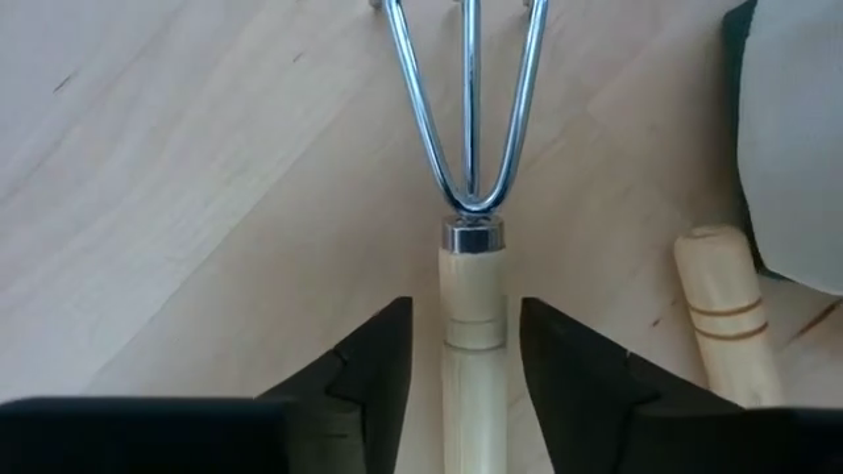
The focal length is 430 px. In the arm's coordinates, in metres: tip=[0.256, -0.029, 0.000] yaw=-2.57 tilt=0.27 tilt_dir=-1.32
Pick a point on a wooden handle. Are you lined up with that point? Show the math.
Wooden handle: at (472, 316)
Spot straight below the gripper: (464, 315)
Gap right in the image ≈ 0.000 m
Gap up in the image ≈ 0.002 m
Image right, in the arm's axes = (cos(yaw), sin(yaw)) = (cos(-2.57), sin(-2.57)) = (-0.841, -0.541)
Image up, in the arm's axes = (-sin(yaw), cos(yaw)) = (0.541, -0.841)
Move = gap right × image right + gap up × image up = 0.000 × (-0.841, -0.541) + 0.002 × (0.541, -0.841) = (0.001, -0.002) m
Target = tip + move = (0.256, -0.029) + (0.001, -0.002) = (0.257, -0.031) m
Length of the move = √(0.001² + (-0.002)²) = 0.002 m
Lined up (within 0.02 m)? 0.002 < 0.02, so yes
